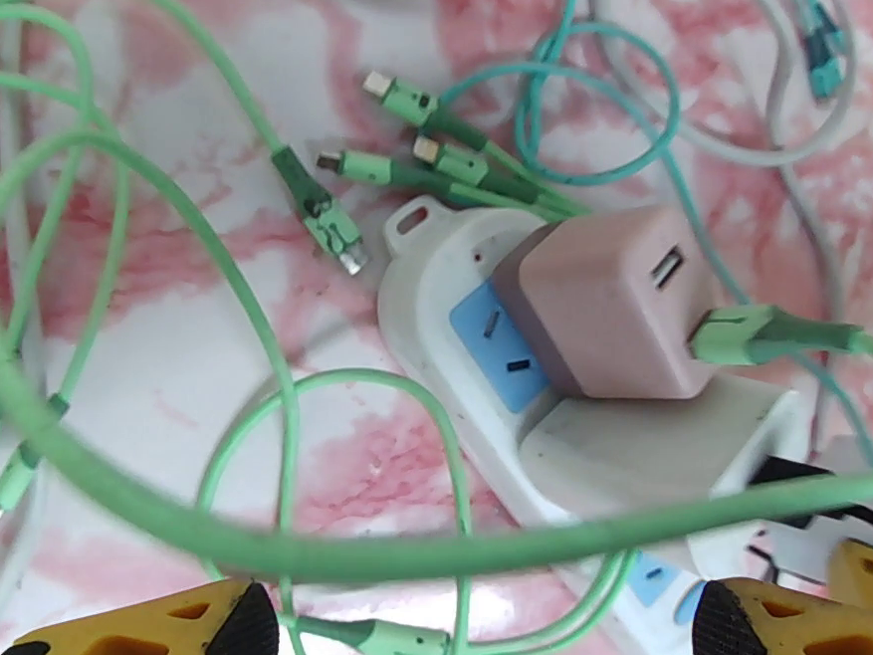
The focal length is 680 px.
Using the white adapter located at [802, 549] as the anchor, say whether the pink adapter plug is right or left of it in the image.
=> left
Compared with the white power strip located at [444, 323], is the white adapter further right or left in the photo?
=> right
To put the pink adapter plug at the white adapter, which way in the frame must it move? Answer with up or down.
=> down
The white adapter doesn't move. Which direction in the frame, up or down, does the white power strip have to travel to reach it?
=> down
